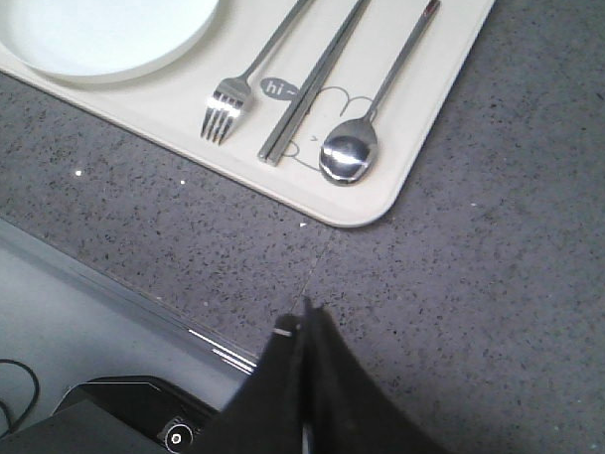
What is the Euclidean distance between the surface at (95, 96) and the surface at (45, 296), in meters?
~0.978m

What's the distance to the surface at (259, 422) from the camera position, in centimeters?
~7.2cm

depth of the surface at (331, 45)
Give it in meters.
~0.376m

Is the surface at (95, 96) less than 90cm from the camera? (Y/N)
Y

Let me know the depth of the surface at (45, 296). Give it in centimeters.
~117.9cm

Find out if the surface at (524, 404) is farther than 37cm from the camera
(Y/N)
N

